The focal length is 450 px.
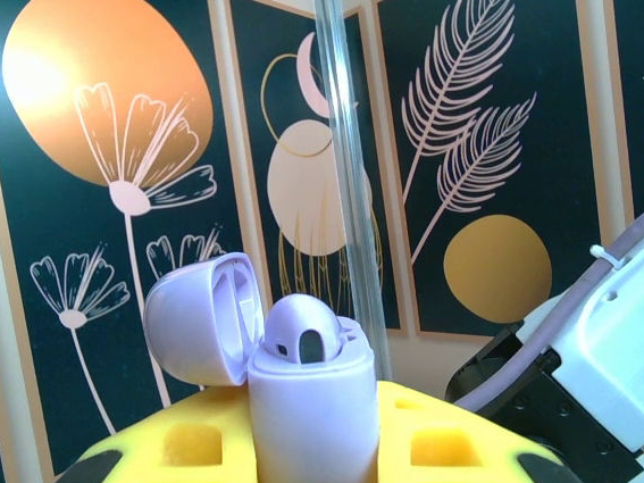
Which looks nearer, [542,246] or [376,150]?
[542,246]

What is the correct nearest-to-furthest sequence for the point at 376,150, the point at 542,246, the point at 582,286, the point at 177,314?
the point at 177,314
the point at 582,286
the point at 542,246
the point at 376,150

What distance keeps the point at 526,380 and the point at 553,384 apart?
0.011 meters

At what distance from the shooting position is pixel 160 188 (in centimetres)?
59.9

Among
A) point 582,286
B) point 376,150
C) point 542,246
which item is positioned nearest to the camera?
point 582,286

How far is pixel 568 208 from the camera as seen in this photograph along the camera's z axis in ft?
2.166

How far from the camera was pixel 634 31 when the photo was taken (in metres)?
0.578

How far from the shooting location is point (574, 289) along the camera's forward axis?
21.8cm

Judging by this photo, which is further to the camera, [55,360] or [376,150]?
[376,150]

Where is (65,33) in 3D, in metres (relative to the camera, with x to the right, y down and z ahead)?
(-0.303, -0.245, 0.518)

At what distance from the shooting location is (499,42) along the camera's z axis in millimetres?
684

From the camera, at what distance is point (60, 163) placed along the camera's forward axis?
507 mm

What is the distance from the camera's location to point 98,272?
53.2 cm

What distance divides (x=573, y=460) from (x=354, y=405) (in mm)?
175

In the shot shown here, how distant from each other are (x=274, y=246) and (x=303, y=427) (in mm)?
692

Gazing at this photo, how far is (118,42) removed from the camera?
56.5 centimetres

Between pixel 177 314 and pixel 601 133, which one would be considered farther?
pixel 601 133

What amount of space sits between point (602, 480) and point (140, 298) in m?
0.518

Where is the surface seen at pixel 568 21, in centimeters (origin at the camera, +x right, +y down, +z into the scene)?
(34.2, -30.6, 62.2)

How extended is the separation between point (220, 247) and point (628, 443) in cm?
56.0

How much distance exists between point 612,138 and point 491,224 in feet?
0.677

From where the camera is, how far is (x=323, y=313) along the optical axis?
2.84 inches

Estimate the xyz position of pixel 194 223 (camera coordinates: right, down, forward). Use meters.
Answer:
(-0.181, -0.026, 0.636)
